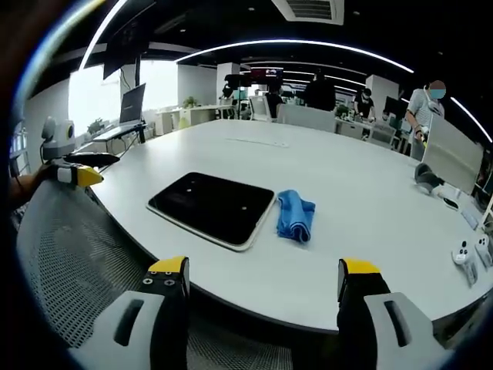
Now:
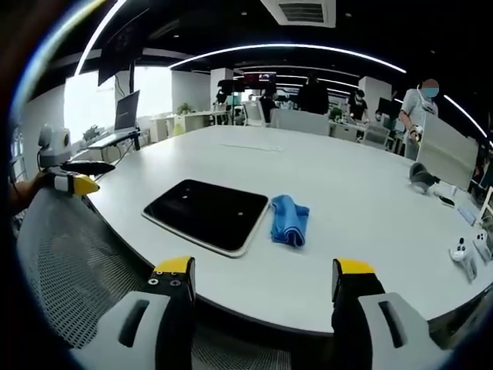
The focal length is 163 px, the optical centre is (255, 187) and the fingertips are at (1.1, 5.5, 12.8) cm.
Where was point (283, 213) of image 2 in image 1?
[289, 208]
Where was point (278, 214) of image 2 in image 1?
[284, 209]
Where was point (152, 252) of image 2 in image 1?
[156, 245]
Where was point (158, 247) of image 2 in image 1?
[162, 239]
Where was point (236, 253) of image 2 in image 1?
[241, 247]
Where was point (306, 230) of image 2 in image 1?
[311, 226]
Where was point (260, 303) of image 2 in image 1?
[264, 298]
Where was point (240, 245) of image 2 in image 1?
[245, 239]
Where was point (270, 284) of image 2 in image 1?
[275, 279]
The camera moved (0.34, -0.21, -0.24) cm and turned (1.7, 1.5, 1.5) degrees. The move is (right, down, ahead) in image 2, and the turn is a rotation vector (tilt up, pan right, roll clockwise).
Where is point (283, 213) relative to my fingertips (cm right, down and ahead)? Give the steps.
Match in image 1: (289, 208)
Lens distortion: small
Without the rotation = (289, 208) rotated by (-1.7, -1.5, -1.5) degrees = (285, 212)
Shift in x = 285 - 283 = 2 px, too small to triangulate
Depth ≈ 25.9 cm
Right of the camera = (x - centre x) × depth / focal length = (283 - 255) × 25.9 / 163 = 4.4 cm
Down from the camera = (y - centre y) × depth / focal length = (213 - 187) × 25.9 / 163 = 4.1 cm
From the fingertips = (right, down, depth) - fingertips = (4.4, 4.1, 25.9) - (1.1, 5.5, 12.8) = (3.3, -1.4, 13.1) cm
If I closed now, would that point be between the fingertips? no
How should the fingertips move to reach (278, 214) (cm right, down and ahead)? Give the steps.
Match in image 1: (284, 209)
Lens distortion: small
Without the rotation = (284, 209) rotated by (-1.7, -1.5, -1.5) degrees = (280, 213)
Shift in x = 280 - 278 = 2 px, too small to triangulate
Depth ≈ 26.8 cm
Right of the camera = (x - centre x) × depth / focal length = (278 - 255) × 26.8 / 163 = 3.8 cm
Down from the camera = (y - centre y) × depth / focal length = (214 - 187) × 26.8 / 163 = 4.4 cm
From the fingertips = (right, down, depth) - fingertips = (3.8, 4.4, 26.8) - (1.1, 5.5, 12.8) = (2.7, -1.1, 14.0) cm
If I closed now, would that point be between the fingertips? no
